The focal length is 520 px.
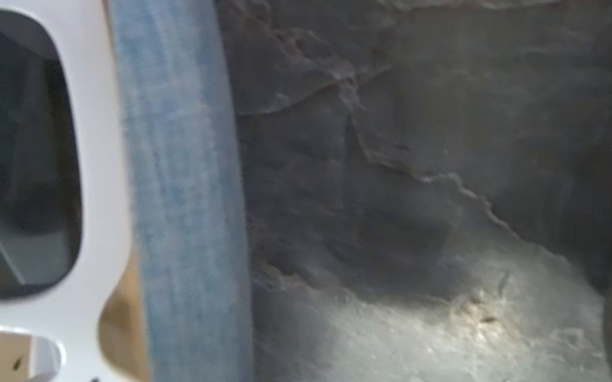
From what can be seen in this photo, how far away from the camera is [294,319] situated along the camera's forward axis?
12.3 cm

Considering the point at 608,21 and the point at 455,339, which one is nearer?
the point at 608,21

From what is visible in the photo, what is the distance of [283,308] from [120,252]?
0.141ft

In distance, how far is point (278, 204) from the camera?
0.11m

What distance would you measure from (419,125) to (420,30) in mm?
17

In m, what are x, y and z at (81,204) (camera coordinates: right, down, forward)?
(-0.039, 0.002, 0.092)

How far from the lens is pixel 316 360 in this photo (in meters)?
0.13

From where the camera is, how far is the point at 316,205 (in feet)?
0.37

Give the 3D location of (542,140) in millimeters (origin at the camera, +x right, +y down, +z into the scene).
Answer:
(46, -9, 98)

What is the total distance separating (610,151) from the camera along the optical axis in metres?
0.10

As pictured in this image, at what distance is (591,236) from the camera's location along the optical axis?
10.2 centimetres

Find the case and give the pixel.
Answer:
(182, 184)

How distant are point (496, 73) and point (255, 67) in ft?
0.15

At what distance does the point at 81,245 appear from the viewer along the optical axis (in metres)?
0.09

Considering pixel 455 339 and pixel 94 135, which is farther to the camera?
pixel 455 339

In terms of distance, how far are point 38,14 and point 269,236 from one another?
61 mm

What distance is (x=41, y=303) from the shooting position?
94 millimetres

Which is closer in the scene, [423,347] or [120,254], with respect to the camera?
[120,254]
